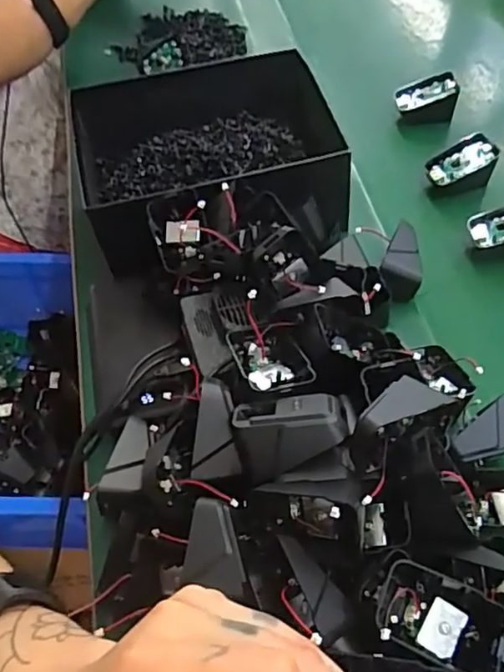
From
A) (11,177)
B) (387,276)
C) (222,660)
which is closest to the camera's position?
(222,660)

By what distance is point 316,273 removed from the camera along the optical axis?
45.8cm

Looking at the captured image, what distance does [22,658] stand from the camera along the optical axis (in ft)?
0.788

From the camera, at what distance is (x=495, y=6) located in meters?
0.992

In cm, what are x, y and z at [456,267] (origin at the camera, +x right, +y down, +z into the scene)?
(19.9, -6.3, 56.7)

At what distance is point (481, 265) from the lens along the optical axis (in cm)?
56.9

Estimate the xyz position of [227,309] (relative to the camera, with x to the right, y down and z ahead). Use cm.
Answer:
(-1.7, -1.6, 45.1)

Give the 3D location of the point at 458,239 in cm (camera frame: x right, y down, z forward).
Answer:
(20.8, -9.2, 59.0)

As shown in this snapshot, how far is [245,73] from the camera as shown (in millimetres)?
634

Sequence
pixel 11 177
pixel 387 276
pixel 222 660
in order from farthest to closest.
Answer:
pixel 11 177 > pixel 387 276 > pixel 222 660

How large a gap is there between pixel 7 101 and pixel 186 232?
1.695 feet

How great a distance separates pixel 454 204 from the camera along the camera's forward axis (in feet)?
2.056

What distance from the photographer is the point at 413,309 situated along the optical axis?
0.520 meters

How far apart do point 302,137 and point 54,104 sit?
0.441 meters

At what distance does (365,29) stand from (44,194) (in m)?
0.539

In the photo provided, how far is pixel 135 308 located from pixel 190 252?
71mm

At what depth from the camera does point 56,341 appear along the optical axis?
927mm

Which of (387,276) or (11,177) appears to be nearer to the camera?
(387,276)

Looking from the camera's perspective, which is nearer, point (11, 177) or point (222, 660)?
point (222, 660)

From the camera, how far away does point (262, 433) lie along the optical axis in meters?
0.343

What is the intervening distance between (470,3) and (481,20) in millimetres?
36

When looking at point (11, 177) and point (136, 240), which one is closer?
point (136, 240)

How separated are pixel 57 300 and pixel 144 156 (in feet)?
1.261
